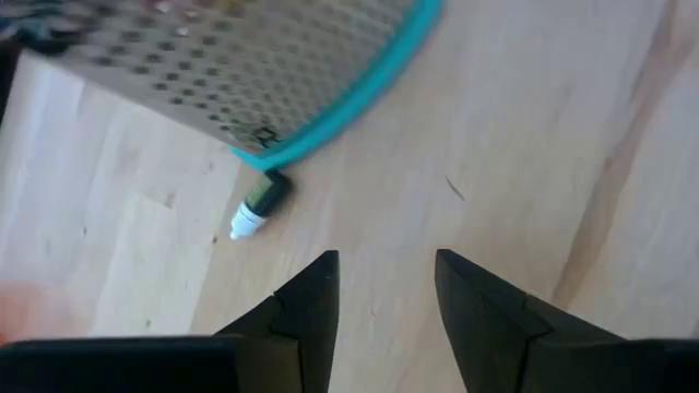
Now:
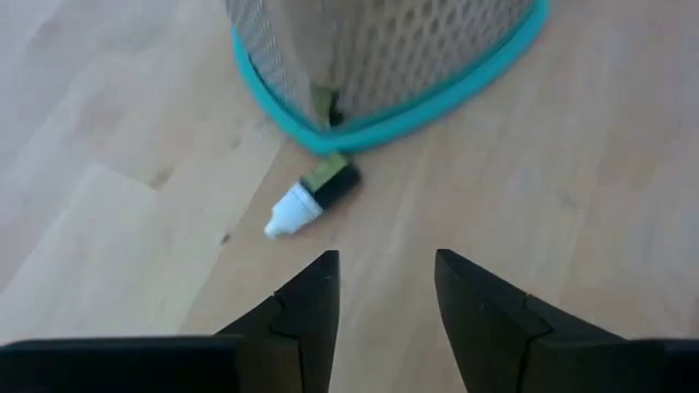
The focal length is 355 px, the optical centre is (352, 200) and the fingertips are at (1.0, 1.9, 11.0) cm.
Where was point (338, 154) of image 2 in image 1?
[271, 171]
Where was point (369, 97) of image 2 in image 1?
[287, 120]
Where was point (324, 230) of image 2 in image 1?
[273, 230]
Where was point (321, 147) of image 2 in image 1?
[263, 164]
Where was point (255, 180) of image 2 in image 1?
[227, 193]
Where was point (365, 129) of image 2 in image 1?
[292, 144]
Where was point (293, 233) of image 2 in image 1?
[250, 234]
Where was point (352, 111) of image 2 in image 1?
[277, 134]
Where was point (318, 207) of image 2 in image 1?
[259, 218]
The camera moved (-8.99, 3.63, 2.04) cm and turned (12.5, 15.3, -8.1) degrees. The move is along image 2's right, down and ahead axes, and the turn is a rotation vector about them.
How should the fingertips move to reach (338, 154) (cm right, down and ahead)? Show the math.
Match in image 1: (271, 171)
Lens distortion: small
Corrected for the turn = (271, 171) rotated by (-12.5, -15.3, 8.1) degrees = (162, 230)
Shift in x = 162 - 338 = -176 px
Pixels from centre = 162 - 352 = -190 px
Depth = (focal length * move right - pixels from centre * move ahead) / shift = (355 * (-8.99) - (-190) * 2.04) / (-176) = (-3191.45 - (-387.6)) / (-176) = -2803.85 / (-176) = 15.9 cm
Right of the camera = (x - centre x) * depth / focal length = (338 - 352) * 15.9 / 355 = -0.6 cm
Down from the camera = (y - centre y) * depth / focal length = (154 - 200) * 15.9 / 355 = -2.1 cm
From the fingertips = (right, down, depth) - fingertips = (-0.6, -2.1, 15.9) - (1.0, 1.9, 11.0) = (-1.6, -4.0, 4.9) cm
Would the fingertips close on that exact spot? no
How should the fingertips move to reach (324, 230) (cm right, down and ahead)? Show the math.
Match in image 1: (273, 230)
Lens distortion: small
Corrected for the turn = (273, 230) rotated by (-12.5, -15.3, 8.1) degrees = (148, 298)
Shift in x = 148 - 324 = -176 px
Pixels from centre = 148 - 352 = -204 px
Depth = (focal length * move right - pixels from centre * move ahead) / shift = (355 * (-8.99) - (-204) * 2.04) / (-176) = (-3191.45 - (-416.16)) / (-176) = -2775.29 / (-176) = 15.8 cm
Right of the camera = (x - centre x) * depth / focal length = (324 - 352) * 15.8 / 355 = -1.2 cm
Down from the camera = (y - centre y) * depth / focal length = (230 - 200) * 15.8 / 355 = 1.3 cm
From the fingertips = (right, down, depth) - fingertips = (-1.2, 1.3, 15.8) - (1.0, 1.9, 11.0) = (-2.2, -0.6, 4.8) cm
Would the fingertips close on that exact spot? no
